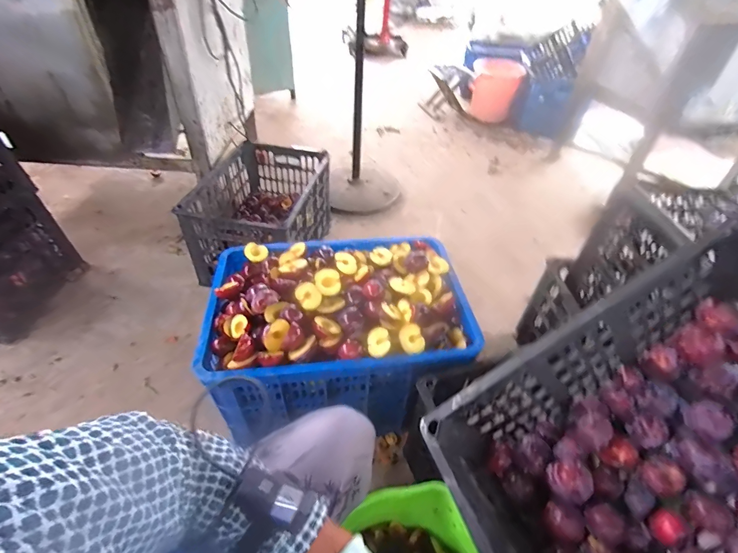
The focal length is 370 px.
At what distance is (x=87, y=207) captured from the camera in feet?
4.836

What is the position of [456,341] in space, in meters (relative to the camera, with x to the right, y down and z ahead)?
(0.174, 0.129, 0.737)

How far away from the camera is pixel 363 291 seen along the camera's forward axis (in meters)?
0.763

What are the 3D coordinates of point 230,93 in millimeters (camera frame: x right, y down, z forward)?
(-516, -683, 1377)

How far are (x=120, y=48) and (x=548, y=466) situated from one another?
4.699 ft

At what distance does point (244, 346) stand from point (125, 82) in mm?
992

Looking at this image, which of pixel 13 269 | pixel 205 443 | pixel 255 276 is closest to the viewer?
pixel 205 443

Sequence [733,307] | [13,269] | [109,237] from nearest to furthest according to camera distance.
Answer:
[733,307], [13,269], [109,237]

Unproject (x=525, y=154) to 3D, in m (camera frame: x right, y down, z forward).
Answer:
(0.874, -0.680, 2.059)

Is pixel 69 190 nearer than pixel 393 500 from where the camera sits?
No

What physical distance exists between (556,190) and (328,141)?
130.6cm

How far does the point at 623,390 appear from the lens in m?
0.598

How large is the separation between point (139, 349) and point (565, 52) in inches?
103.94

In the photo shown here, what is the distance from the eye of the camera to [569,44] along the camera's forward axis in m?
2.187

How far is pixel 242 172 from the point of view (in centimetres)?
137.4

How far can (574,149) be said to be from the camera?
6.670 ft

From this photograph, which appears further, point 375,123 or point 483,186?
point 375,123

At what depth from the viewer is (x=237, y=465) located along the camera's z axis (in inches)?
14.25

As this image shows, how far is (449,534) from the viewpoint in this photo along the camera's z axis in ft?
1.851

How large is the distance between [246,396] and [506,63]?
2.456 metres

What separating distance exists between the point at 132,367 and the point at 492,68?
8.189ft

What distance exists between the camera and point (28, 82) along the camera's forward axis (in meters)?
1.004

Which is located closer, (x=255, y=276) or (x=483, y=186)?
(x=255, y=276)
